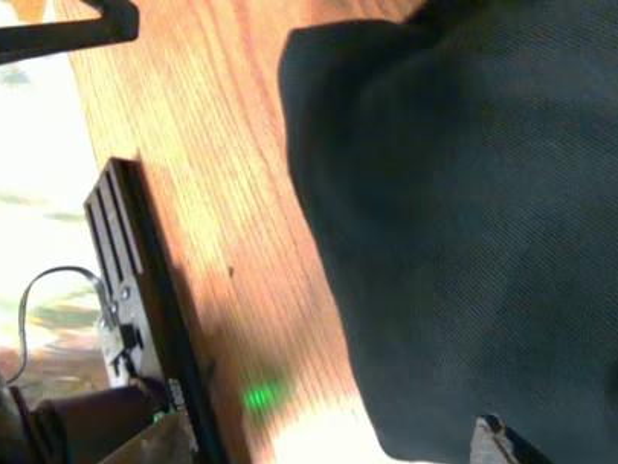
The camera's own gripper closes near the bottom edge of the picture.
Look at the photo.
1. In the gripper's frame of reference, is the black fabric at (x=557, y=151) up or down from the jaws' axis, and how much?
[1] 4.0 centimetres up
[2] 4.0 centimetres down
1
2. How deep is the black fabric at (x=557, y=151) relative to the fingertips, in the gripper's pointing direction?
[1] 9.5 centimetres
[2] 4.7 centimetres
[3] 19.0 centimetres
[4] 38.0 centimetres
1
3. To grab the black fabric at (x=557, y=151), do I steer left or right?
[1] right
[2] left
1
